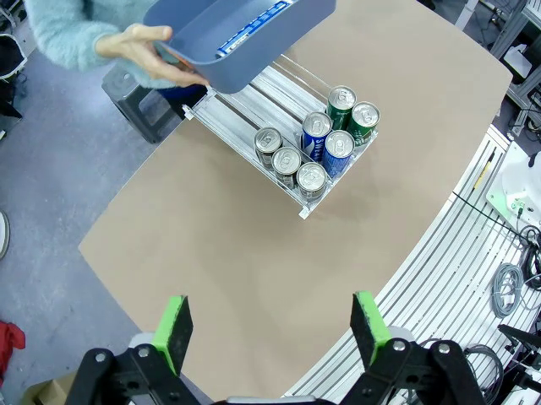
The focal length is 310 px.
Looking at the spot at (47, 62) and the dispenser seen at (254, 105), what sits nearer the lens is the dispenser seen at (254, 105).
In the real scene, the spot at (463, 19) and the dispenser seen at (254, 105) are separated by 156.8 cm, point to point.
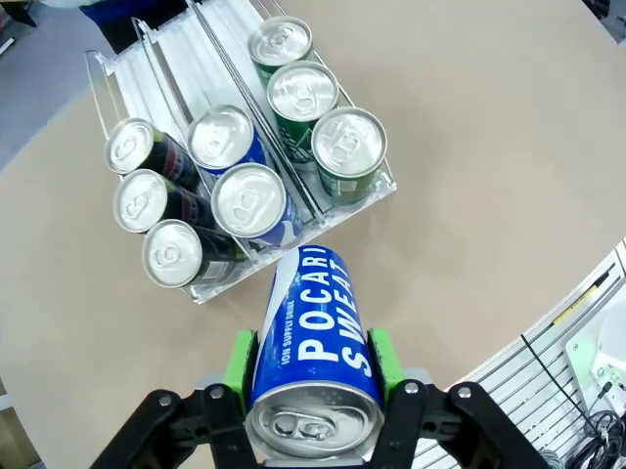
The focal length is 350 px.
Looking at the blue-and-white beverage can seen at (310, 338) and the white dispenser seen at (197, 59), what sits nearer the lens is the blue-and-white beverage can.
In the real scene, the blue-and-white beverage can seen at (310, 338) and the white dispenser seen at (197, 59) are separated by 41.4 cm, point to point.
